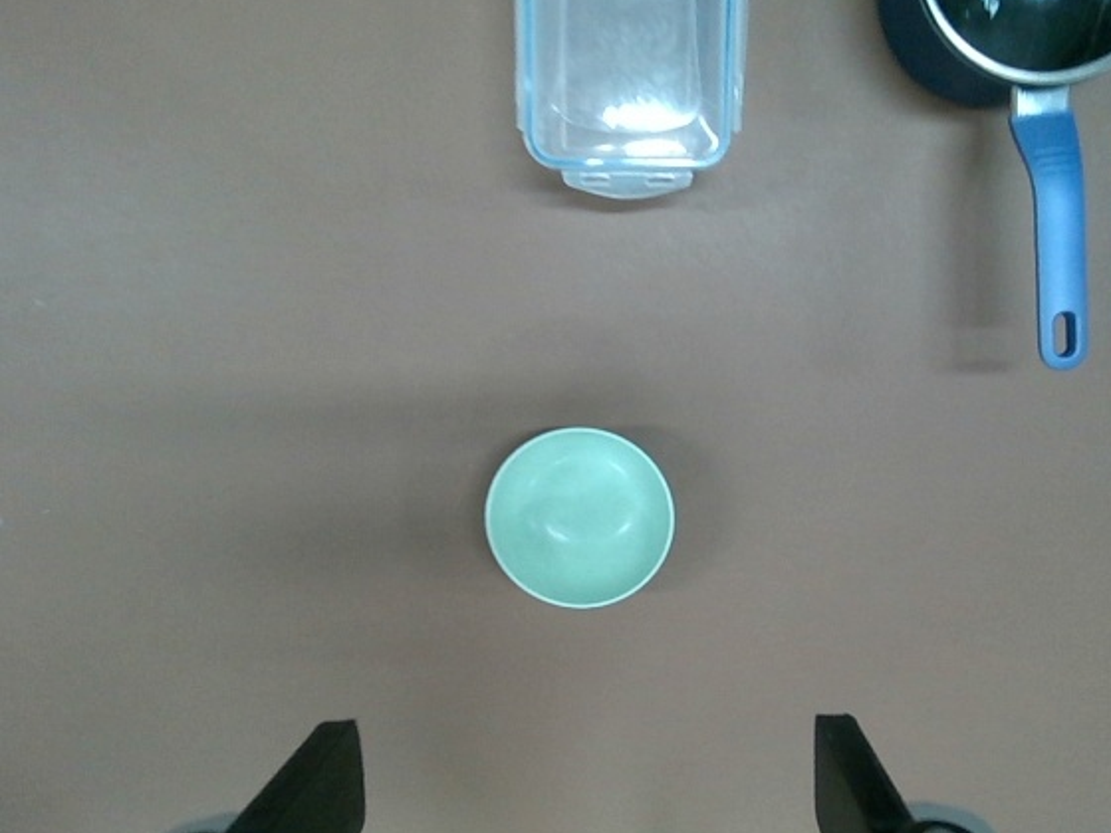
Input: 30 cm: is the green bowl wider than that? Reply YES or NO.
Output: NO
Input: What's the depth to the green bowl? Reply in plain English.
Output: 58.4 cm from the camera.
